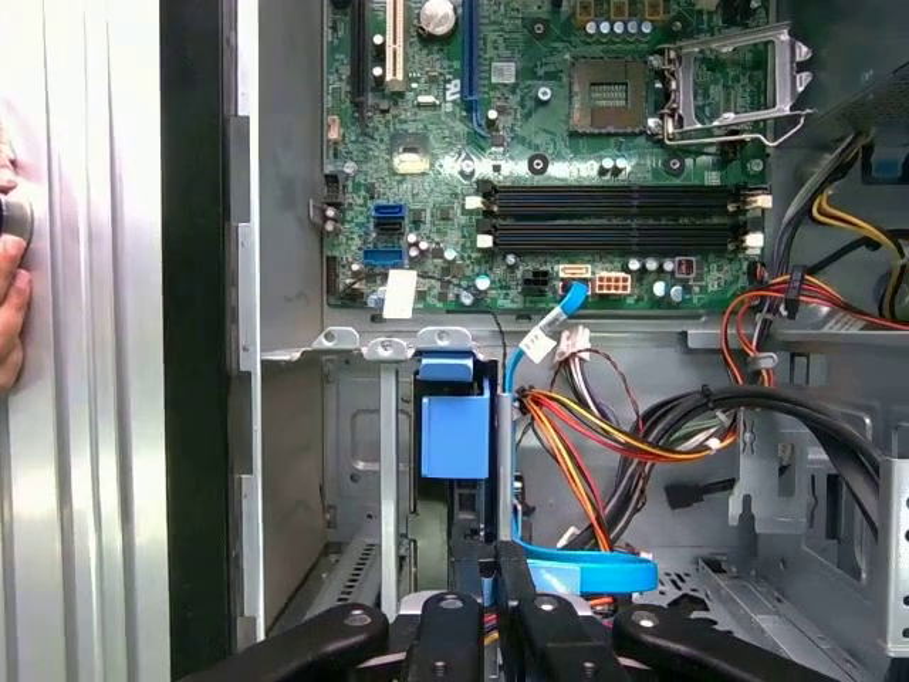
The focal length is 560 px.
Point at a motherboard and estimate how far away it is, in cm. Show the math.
Location: (509, 162)
Edge pixels: (325, 156), (766, 156)
Span in the image = 766 - 325 = 441 px
Physical span: about 24.2 cm
Distance from the camera = focal length * physical span / span in the image = 560 * 24.2 / 441 = 30.7 cm
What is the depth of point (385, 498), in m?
0.182
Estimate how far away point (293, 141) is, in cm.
27.2
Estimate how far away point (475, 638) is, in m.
0.098
